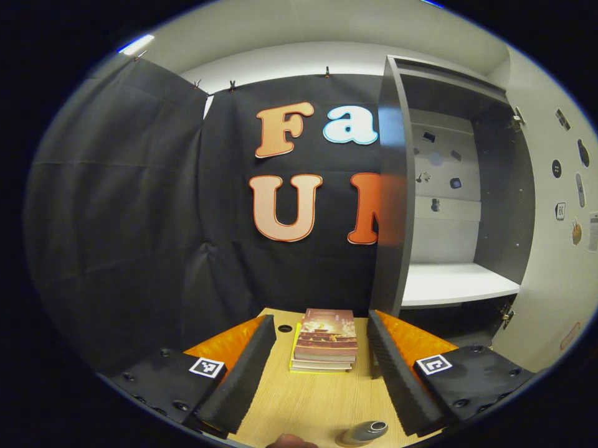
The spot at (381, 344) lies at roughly 9.3 centimetres from the camera.
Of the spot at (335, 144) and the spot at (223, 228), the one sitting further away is the spot at (223, 228).
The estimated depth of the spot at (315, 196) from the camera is 75.7 centimetres.
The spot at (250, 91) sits 80.9 centimetres from the camera.
